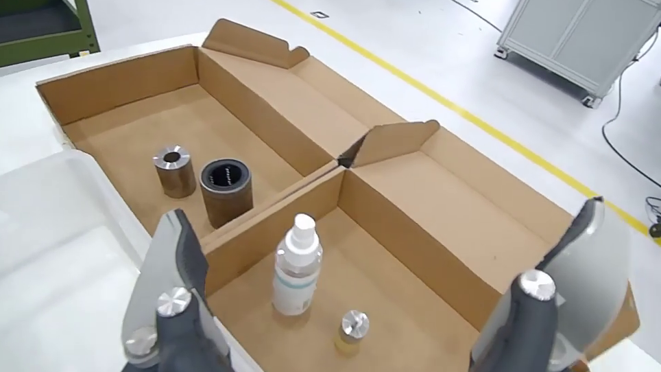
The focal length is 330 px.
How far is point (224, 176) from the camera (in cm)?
35.2
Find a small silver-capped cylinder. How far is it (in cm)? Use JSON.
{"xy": [352, 329], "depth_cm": 28.9}
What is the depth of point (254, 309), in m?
0.324
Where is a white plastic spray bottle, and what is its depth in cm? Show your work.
Pixel: (298, 266)
Opposite edges: (274, 262), (321, 267)
Span in the image = sqrt((321 - 274)^2 + (267 - 262)^2) = 47 px
Physical span: about 3.8 cm
Depth = focal length * physical span / span in the image = 330 * 3.8 / 47 = 26.7 cm
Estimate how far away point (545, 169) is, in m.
1.733
